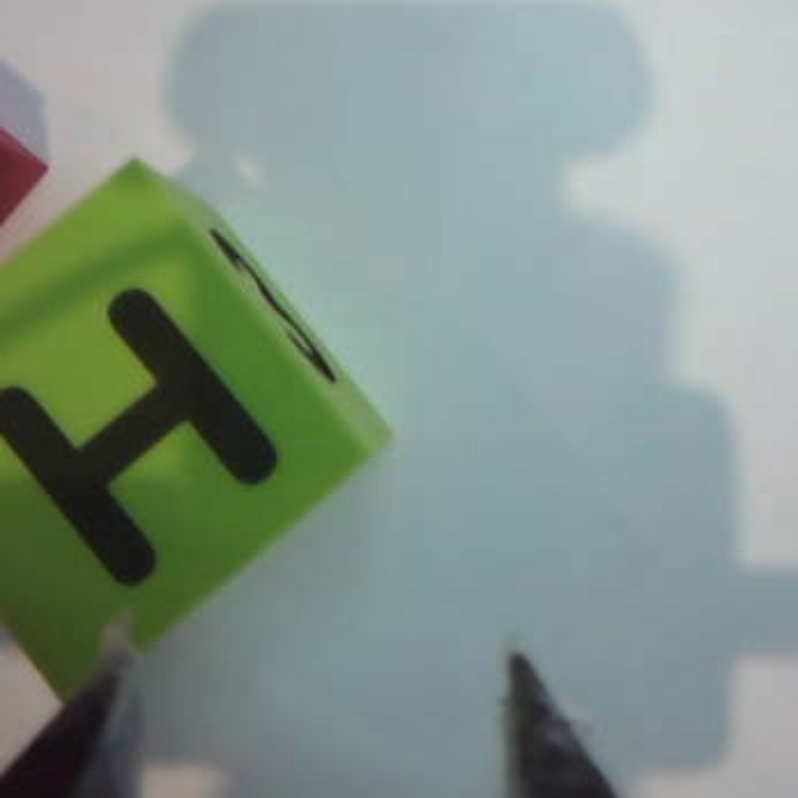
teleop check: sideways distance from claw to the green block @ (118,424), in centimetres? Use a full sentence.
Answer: To be in line with the green block @ (118,424), the fingertips should slide 3.1cm to the left.
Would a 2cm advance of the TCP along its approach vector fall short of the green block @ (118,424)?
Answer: yes
